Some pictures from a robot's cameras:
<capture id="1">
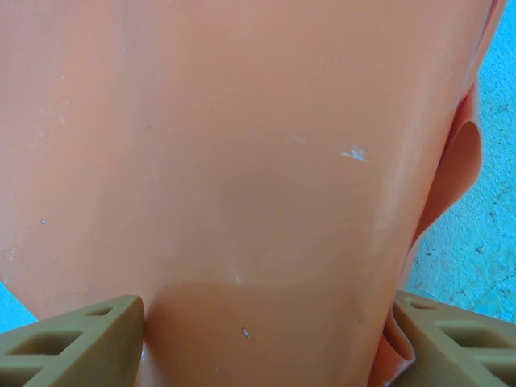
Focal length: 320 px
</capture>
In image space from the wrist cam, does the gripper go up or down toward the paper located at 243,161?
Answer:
Up in the wrist-cam view.
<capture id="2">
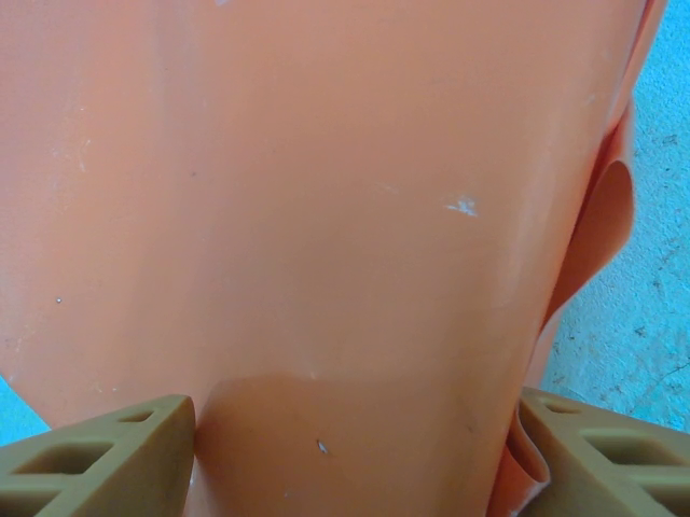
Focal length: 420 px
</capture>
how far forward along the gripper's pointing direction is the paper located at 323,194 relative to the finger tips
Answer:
Around 1.1 cm to go.
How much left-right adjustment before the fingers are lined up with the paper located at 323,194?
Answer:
Probably 0.4 cm to the left.
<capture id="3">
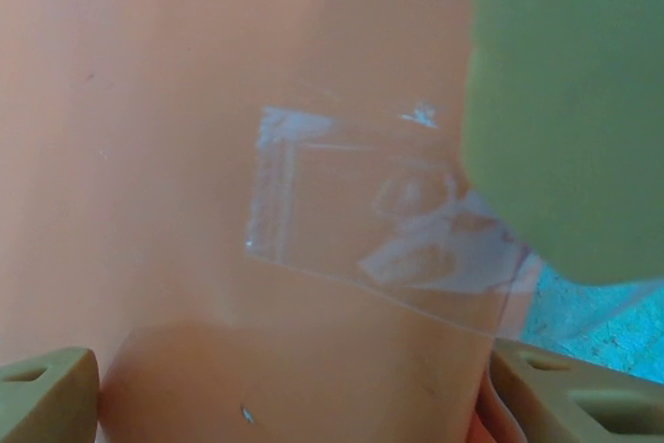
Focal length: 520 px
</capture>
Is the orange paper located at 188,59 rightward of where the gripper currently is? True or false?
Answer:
false
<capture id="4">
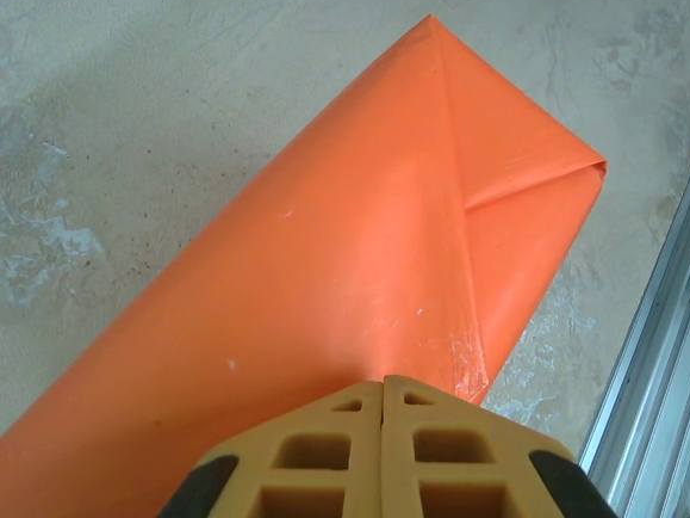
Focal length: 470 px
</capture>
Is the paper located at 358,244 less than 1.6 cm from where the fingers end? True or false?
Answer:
false
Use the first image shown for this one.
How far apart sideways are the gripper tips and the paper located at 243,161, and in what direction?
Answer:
0.4 cm to the left, more or less.
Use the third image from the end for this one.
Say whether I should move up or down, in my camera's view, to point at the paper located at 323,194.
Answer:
It has to go up to point at the paper located at 323,194.
